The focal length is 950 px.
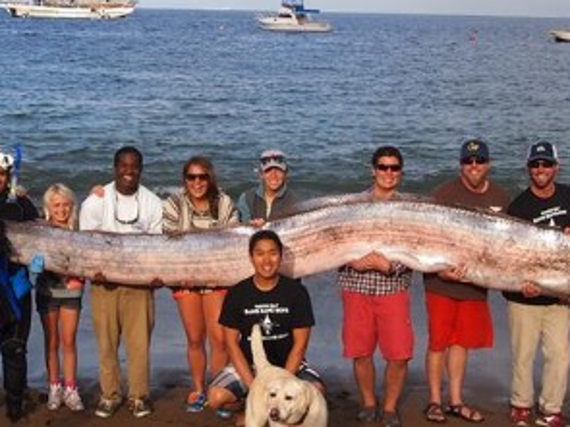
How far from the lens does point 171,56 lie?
205 feet

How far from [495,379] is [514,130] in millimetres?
21916

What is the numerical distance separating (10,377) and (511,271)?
141 inches

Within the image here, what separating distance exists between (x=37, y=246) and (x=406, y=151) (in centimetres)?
1902

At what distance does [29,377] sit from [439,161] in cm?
1651

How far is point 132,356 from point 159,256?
0.88 metres

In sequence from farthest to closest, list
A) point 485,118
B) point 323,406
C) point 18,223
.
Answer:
point 485,118
point 18,223
point 323,406

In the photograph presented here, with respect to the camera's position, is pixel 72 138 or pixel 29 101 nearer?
pixel 72 138

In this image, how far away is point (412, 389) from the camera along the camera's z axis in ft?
26.1

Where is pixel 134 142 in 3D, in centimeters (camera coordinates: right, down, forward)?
(-385, -183, 2400)

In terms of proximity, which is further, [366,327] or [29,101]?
[29,101]

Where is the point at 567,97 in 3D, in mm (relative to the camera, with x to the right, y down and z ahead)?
(11192, -4633, 39342)

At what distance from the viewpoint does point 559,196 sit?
6.99m

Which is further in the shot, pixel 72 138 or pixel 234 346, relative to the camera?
pixel 72 138

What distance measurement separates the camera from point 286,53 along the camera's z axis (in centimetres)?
7187

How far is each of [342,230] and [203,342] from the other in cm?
138

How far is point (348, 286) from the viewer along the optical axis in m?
6.90

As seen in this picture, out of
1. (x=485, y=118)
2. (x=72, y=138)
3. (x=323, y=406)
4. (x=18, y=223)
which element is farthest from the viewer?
(x=485, y=118)

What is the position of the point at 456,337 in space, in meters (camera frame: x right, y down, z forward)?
(1.23, 0.90, 7.04)

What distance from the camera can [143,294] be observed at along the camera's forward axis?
275 inches

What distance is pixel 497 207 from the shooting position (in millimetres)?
6981

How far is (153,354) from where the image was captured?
28.2 ft

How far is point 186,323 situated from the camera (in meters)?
7.04
